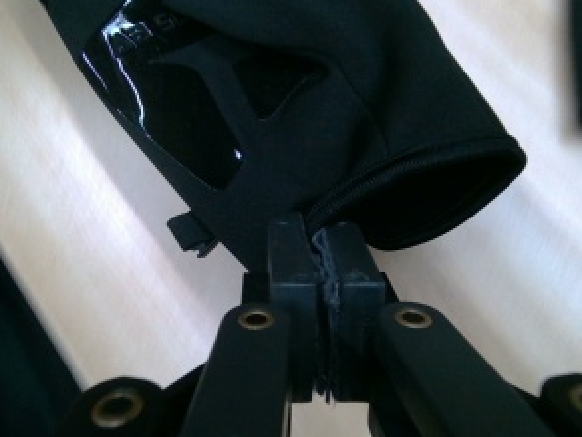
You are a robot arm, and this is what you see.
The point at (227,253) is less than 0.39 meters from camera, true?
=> Yes
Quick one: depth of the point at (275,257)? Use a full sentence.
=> The estimated depth of the point at (275,257) from the camera is 0.086 meters.
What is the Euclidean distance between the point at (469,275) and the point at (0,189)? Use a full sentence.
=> The segment joining the point at (469,275) and the point at (0,189) has a length of 0.193 meters.
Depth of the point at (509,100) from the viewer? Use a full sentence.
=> The point at (509,100) has a depth from the camera of 0.169 meters.
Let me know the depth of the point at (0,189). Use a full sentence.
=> The point at (0,189) lies at roughly 0.179 meters from the camera.
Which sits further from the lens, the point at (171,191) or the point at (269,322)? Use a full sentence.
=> Comparing how far the point at (269,322) and the point at (171,191) are from the camera, the farther is the point at (171,191).
